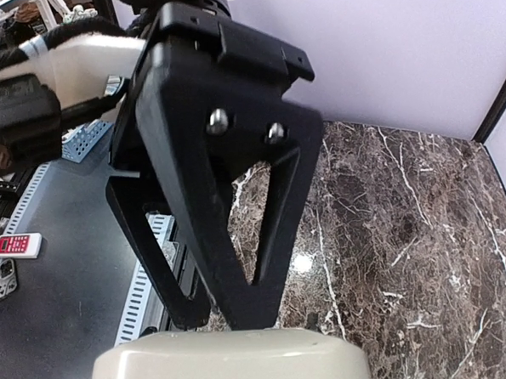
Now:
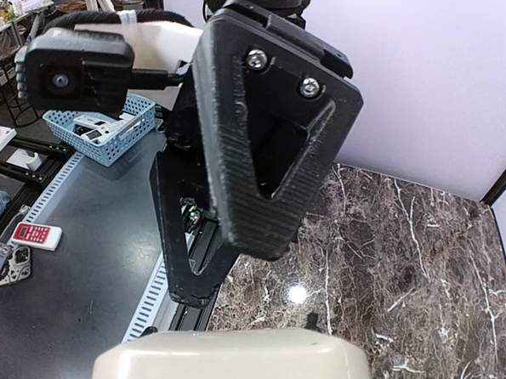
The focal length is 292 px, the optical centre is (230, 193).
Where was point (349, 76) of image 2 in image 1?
moved
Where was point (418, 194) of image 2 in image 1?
[406, 139]
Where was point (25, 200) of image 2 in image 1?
[4, 213]
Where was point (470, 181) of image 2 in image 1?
[458, 121]
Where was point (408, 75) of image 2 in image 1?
[375, 16]
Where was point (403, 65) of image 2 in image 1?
[367, 6]
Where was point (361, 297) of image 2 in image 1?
[361, 255]
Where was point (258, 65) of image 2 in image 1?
moved
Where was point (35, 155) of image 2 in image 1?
hidden
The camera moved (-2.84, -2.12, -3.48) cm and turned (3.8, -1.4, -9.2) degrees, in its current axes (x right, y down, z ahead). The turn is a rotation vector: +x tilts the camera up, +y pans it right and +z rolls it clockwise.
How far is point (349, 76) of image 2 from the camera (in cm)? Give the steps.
Match in image 1: it moved, so can't triangulate
Estimated depth ~ 11.4 cm
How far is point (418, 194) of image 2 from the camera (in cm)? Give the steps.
Match in image 1: (406, 139)
Lens distortion: too large to triangulate
Estimated depth ~ 65.0 cm
